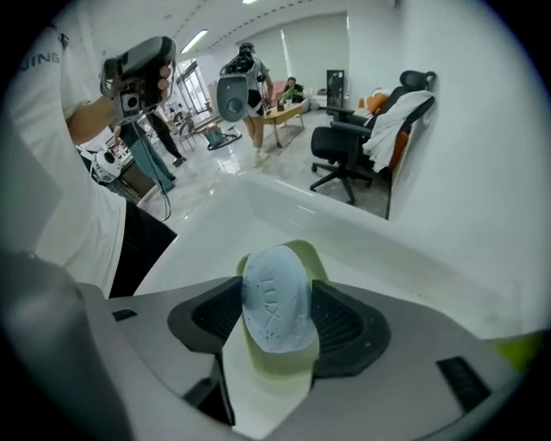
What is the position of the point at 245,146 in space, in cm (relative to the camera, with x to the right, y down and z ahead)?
(-55.6, -127.1, 215.5)

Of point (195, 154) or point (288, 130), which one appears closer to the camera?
point (288, 130)

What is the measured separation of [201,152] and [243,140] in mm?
1081

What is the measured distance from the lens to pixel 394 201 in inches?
32.15

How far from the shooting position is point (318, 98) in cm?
270.5

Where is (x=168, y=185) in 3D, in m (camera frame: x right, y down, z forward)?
(-2.047, -0.595, 2.009)

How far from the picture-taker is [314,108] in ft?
9.448

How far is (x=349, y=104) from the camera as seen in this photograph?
7.533ft

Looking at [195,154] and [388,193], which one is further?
[195,154]

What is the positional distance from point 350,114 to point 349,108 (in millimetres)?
2560

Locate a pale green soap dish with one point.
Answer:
[309, 256]

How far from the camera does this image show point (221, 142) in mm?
2487

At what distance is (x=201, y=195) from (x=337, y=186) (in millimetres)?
1706

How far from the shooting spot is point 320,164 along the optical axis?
1.349 meters

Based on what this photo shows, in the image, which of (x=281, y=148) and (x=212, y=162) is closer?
(x=281, y=148)

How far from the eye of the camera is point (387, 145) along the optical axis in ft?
2.006

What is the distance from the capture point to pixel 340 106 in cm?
226.2

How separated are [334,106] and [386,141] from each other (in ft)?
9.136
